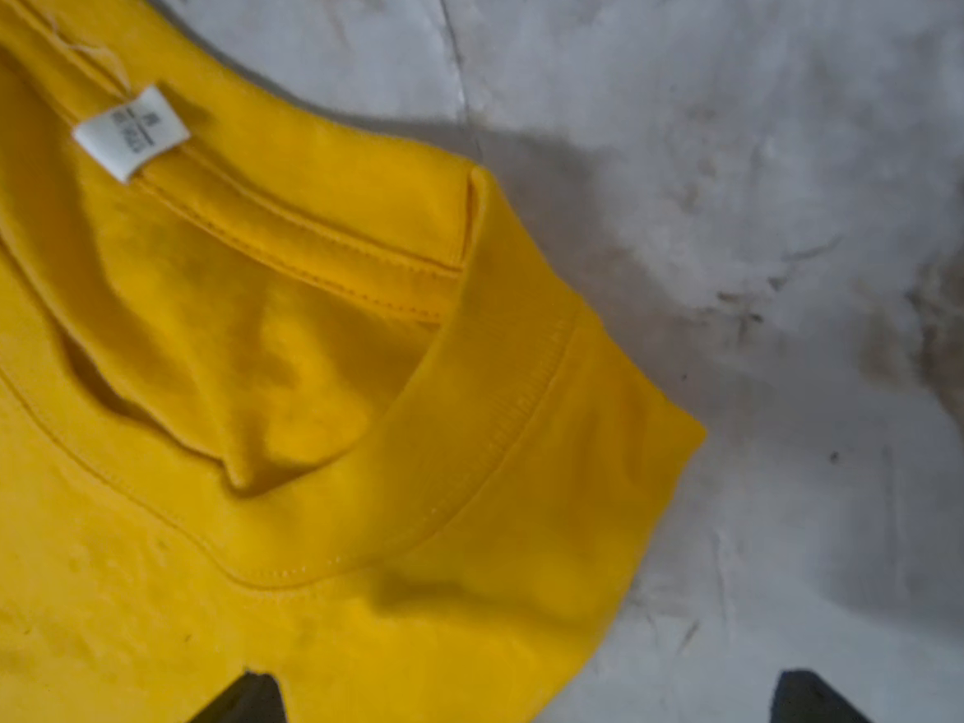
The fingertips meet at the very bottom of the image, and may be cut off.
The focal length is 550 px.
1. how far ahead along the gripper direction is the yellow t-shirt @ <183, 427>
0.036 metres
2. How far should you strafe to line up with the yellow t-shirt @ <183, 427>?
0.073 metres left
